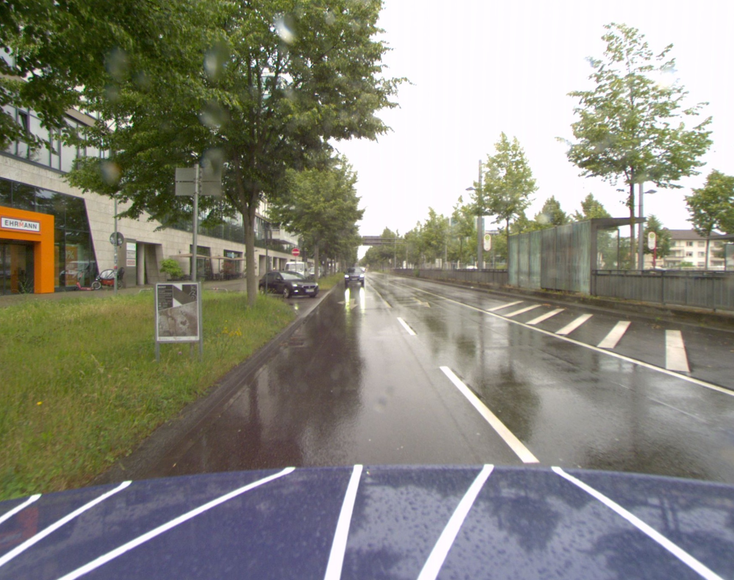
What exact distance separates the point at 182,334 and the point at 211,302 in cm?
929

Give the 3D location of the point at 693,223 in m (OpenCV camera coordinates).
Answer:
(19.02, -3.88, 22.81)

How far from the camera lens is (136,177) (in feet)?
36.7

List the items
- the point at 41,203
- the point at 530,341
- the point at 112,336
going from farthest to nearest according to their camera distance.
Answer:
the point at 41,203, the point at 530,341, the point at 112,336

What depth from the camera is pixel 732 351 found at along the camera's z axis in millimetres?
7371

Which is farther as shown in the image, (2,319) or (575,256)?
(575,256)

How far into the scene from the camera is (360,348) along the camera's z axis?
26.7ft

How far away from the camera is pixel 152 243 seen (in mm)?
30821

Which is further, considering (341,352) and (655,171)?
(655,171)

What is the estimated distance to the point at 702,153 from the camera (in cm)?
1071

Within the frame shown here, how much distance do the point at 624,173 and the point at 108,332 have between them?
14715 millimetres

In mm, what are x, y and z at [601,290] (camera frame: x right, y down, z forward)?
(7698, -18, 12914)

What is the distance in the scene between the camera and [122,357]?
619 cm

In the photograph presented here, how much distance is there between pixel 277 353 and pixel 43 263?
60.8 feet

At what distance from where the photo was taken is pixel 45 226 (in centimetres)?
1909

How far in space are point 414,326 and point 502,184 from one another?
480 inches

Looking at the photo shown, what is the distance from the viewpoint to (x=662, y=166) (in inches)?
431

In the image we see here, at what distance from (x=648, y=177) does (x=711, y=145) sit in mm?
1627

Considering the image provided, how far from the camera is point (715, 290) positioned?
8.86 meters

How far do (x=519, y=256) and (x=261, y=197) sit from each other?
13408 millimetres

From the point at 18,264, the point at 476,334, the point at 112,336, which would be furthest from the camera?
the point at 18,264

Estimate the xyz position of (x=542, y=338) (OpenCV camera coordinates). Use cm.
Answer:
(395, 108, 886)

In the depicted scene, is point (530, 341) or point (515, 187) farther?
point (515, 187)
